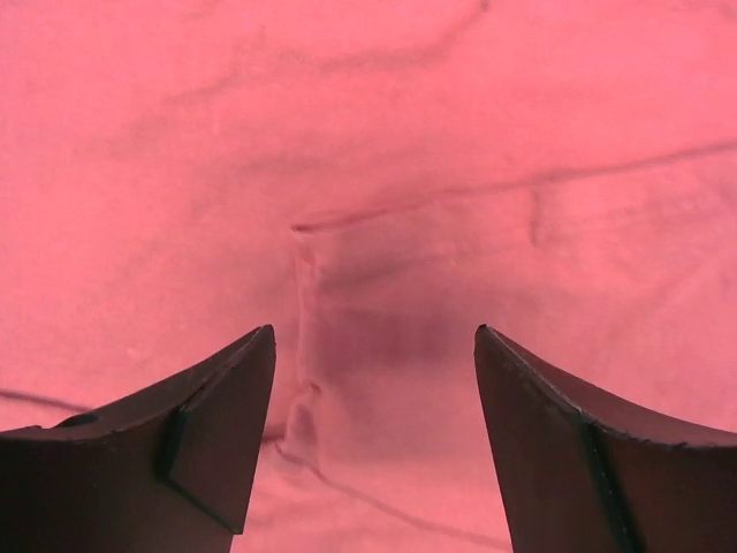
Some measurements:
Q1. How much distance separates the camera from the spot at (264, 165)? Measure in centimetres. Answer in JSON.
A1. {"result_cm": 17.3}

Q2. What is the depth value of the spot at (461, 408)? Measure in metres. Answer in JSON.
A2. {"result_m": 0.190}

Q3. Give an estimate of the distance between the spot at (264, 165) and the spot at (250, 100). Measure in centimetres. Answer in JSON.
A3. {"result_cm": 2.4}

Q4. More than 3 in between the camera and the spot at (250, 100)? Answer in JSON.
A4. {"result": true}

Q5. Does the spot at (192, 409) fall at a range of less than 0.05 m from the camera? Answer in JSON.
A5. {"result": false}

